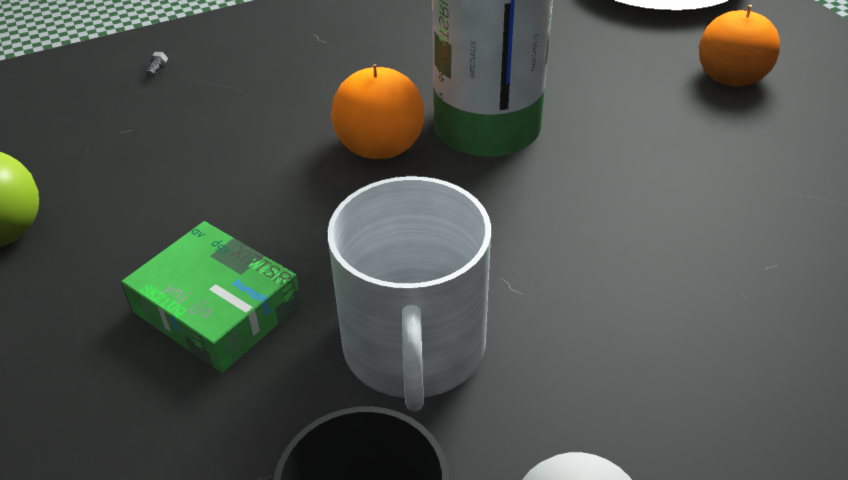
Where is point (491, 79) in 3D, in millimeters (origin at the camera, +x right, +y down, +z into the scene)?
(49, -117, 621)

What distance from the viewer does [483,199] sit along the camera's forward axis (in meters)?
0.63

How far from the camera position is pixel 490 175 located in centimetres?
65.3

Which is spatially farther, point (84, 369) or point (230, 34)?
point (230, 34)

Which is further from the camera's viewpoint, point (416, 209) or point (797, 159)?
point (797, 159)

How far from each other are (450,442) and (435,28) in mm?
306

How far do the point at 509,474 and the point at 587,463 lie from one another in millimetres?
78

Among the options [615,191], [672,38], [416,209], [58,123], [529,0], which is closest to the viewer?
[416,209]

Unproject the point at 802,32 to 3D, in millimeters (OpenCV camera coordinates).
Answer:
(352, -193, 796)

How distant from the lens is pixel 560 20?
0.82 m

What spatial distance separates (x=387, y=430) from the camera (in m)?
0.40

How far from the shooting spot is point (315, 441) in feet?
1.30

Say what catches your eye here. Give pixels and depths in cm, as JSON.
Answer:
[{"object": "box", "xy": [212, 294], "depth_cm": 52.9}, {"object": "mug", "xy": [410, 251], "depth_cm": 54.3}]

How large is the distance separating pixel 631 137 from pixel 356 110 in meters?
0.22

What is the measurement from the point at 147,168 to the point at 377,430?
1.174 ft

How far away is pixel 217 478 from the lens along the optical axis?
469 millimetres

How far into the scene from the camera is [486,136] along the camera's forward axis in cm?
65.7

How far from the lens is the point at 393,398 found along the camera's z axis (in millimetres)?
505
